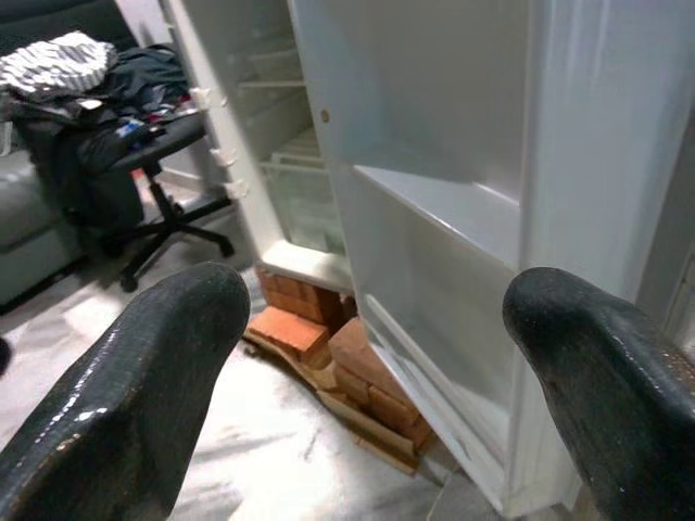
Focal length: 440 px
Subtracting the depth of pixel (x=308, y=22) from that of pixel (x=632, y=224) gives -0.207 metres.
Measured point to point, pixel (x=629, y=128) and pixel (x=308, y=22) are 0.368 metres apart.
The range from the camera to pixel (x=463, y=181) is 0.438 metres.
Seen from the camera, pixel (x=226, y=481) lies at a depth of 0.876 metres.
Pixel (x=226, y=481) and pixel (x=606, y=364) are 0.957 metres apart.
